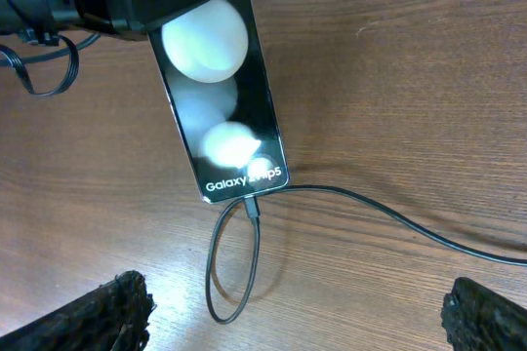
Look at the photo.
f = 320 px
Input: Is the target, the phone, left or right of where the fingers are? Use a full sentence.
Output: With respect to the fingers, the phone is located on the left.
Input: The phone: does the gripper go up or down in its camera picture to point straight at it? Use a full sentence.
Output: Going by the hand-eye camera, the hand must shift toward the phone up.
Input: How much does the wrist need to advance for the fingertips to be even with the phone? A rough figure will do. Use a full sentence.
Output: Looking down the gripper's axis, the fingertips are behind the phone by 14 centimetres.
